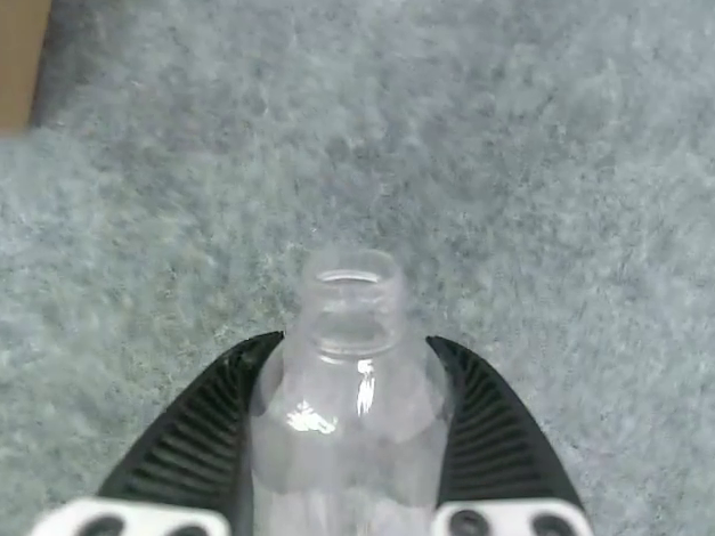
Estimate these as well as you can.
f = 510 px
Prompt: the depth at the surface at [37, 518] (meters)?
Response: 0.176 meters.

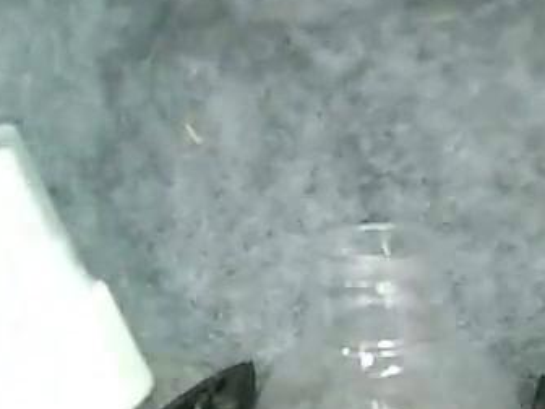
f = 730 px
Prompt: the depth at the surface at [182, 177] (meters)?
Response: 0.123 meters.

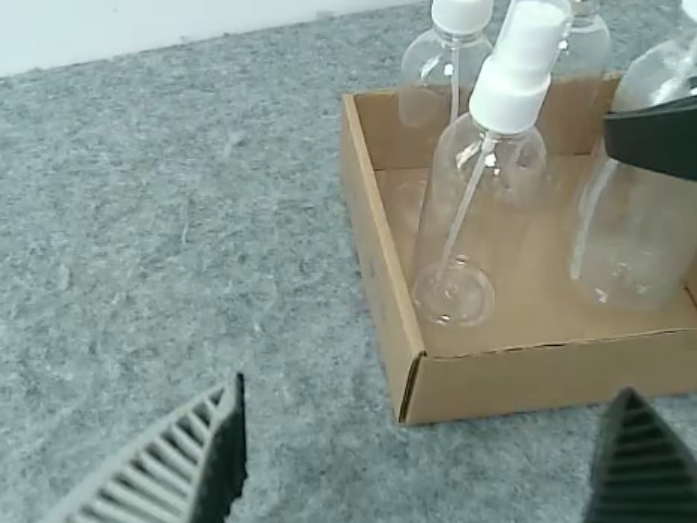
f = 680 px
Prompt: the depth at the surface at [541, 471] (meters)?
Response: 0.284 meters.

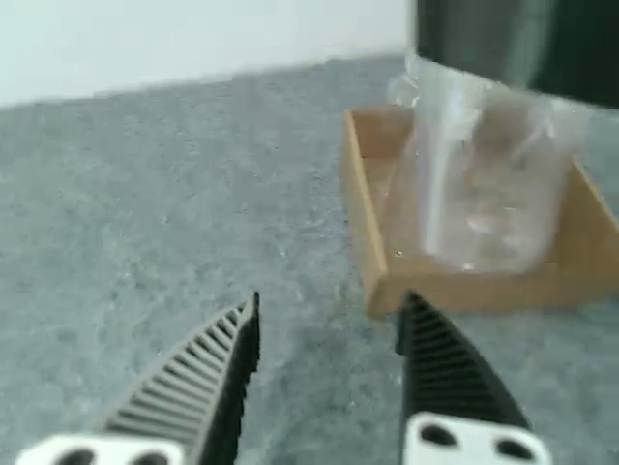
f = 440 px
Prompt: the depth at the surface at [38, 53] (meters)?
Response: 0.478 meters.

